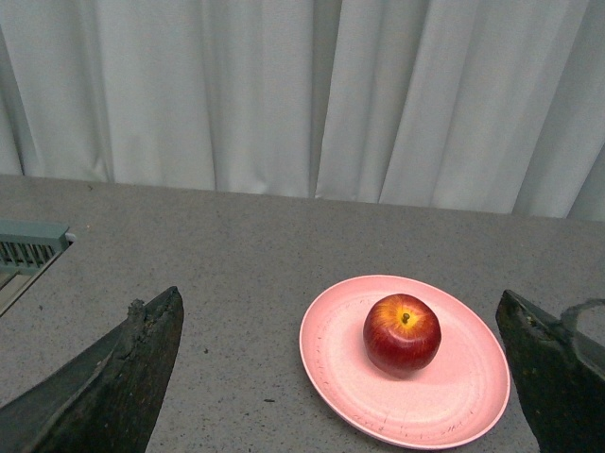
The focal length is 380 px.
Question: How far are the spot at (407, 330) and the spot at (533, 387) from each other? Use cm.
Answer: around 30 cm

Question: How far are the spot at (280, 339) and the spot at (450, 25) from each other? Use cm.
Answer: around 52 cm

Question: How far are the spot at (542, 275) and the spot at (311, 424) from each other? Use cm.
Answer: around 45 cm

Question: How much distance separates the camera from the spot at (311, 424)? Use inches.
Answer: around 14 in

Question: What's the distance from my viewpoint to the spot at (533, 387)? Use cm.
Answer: around 9 cm

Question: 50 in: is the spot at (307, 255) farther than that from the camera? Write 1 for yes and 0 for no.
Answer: 0

